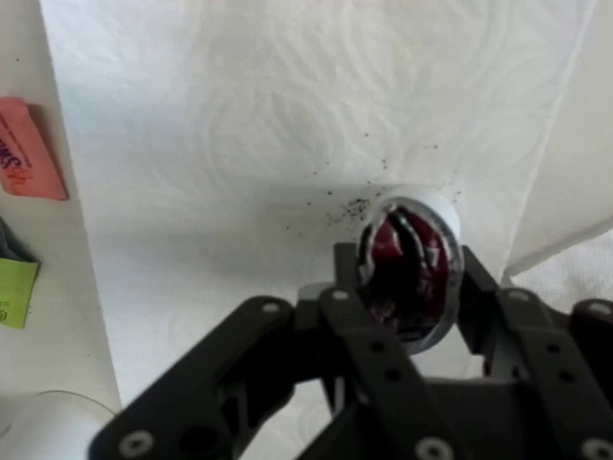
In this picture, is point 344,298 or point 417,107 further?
point 417,107

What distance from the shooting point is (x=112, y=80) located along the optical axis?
0.182 meters

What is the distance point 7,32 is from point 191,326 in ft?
0.492

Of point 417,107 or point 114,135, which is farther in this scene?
point 114,135

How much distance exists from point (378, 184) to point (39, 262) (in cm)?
17.8

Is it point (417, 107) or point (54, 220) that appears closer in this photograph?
point (417, 107)

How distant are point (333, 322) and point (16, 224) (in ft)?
0.634

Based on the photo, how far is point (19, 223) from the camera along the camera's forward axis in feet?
0.761

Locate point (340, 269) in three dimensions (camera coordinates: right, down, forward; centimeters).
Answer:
(1.1, 1.2, 14.6)

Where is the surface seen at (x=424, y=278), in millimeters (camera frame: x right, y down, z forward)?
(37, 15, 147)

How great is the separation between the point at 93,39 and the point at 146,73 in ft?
0.072

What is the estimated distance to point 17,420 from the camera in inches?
11.13

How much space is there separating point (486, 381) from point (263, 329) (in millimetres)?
50

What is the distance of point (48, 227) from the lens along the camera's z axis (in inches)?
9.04

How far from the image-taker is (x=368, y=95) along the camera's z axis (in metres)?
0.170

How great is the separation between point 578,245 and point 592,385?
113mm

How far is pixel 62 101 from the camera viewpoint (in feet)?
0.618

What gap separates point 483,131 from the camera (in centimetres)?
16.9

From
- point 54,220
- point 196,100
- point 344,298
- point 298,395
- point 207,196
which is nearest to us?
point 344,298

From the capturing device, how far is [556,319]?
0.402ft

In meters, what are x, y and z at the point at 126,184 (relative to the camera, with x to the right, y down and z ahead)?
(-0.078, -0.020, 0.205)

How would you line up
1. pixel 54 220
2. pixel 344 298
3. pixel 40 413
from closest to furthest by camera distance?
pixel 344 298
pixel 54 220
pixel 40 413

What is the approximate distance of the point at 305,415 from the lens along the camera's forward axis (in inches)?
10.43
